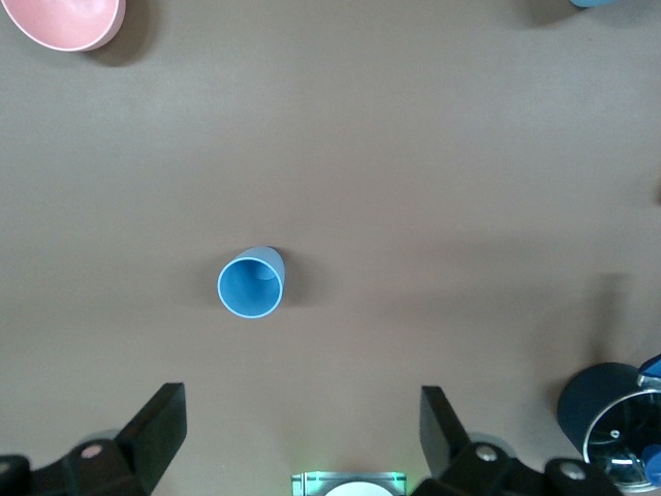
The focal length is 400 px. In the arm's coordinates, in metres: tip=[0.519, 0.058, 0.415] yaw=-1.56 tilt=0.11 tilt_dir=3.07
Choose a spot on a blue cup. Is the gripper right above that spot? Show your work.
Blue cup: at (251, 281)
Where the gripper would land: (324, 226)
Gap right in the image: about -0.104 m
Gap up in the image: about -0.073 m
Image right, in the arm's axes = (cos(yaw), sin(yaw)) = (cos(-1.56), sin(-1.56)) = (0.011, -1.000)
Image up, in the arm's axes = (-sin(yaw), cos(yaw)) = (1.000, 0.011)
Move = gap right * image right + gap up * image up = -0.104 * (0.011, -1.000) + (-0.073) * (1.000, 0.011) = (-0.074, 0.103) m
New position = tip + move = (0.519, 0.058) + (-0.074, 0.103) = (0.445, 0.161) m
Length of the move = sqrt((-0.074)^2 + 0.103^2) = 0.127 m
Lined up (within 0.02 m)? 0.127 >= 0.02, so no
